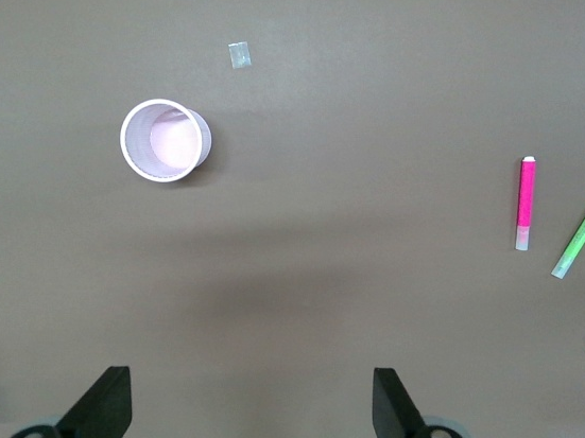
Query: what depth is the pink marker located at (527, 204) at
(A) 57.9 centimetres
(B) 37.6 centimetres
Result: A
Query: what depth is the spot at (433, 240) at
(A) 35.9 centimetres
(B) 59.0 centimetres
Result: B
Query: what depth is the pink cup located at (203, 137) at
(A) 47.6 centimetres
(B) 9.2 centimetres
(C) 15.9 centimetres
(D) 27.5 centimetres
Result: A
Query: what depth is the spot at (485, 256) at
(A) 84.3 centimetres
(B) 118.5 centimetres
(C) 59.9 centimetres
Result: C
